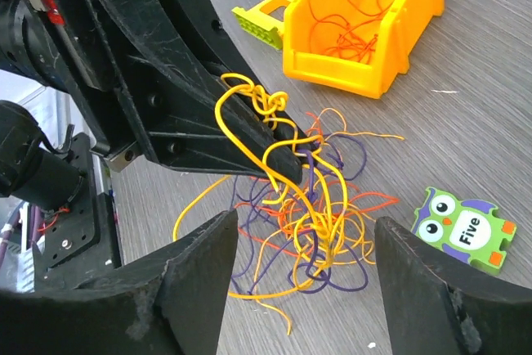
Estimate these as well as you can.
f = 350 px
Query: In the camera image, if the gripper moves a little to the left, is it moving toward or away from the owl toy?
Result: Away from
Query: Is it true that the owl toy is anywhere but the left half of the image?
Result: Yes
